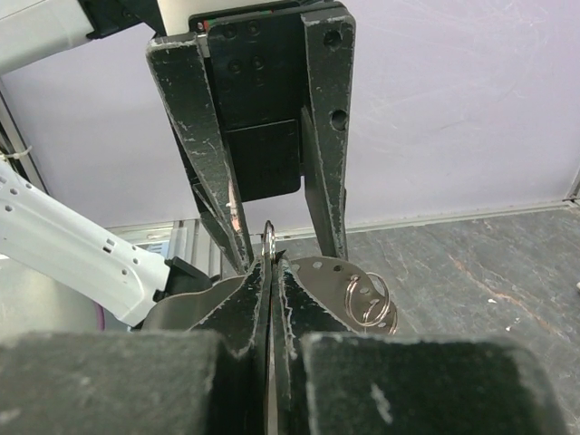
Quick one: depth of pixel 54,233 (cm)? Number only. 33.6
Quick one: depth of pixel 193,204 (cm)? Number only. 71.1
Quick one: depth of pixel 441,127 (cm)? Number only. 68.6
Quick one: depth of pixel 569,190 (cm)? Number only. 80.8
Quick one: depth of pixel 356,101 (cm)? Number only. 63.9
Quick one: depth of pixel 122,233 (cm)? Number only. 70.1
